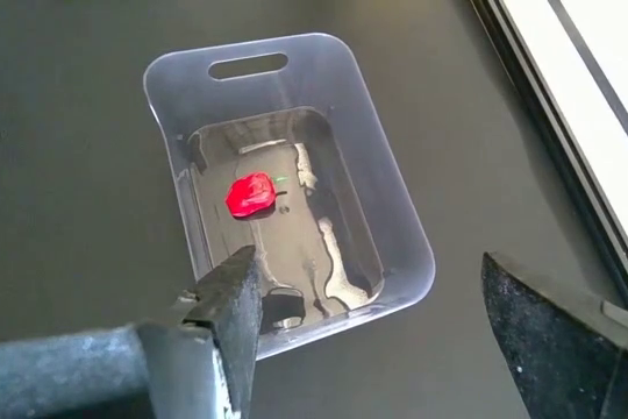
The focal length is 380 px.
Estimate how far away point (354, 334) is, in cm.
28.7
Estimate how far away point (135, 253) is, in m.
0.278
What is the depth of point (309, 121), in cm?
33.8
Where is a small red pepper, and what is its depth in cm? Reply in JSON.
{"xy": [250, 198], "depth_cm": 28.2}
